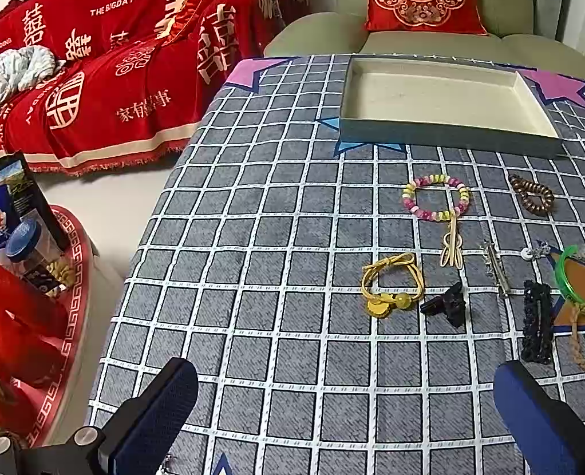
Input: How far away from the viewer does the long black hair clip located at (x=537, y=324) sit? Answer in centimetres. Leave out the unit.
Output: 23.4
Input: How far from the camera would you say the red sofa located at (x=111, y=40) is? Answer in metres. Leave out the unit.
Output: 1.414
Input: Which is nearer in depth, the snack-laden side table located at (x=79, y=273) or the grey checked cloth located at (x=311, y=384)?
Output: grey checked cloth
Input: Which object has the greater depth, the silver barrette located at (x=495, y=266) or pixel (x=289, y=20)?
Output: pixel (x=289, y=20)
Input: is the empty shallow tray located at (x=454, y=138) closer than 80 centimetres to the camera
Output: Yes
